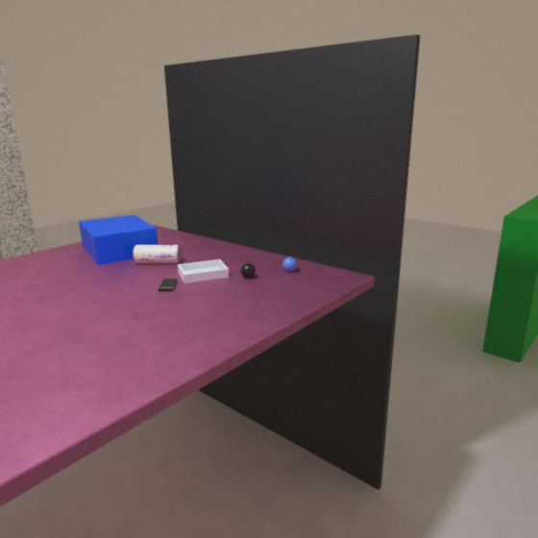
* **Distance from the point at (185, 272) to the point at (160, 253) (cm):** 12.1
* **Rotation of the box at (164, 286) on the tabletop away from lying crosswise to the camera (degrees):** 88
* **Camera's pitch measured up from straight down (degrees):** 71
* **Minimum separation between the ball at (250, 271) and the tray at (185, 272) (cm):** 3.3
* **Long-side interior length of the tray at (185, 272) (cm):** 10.9
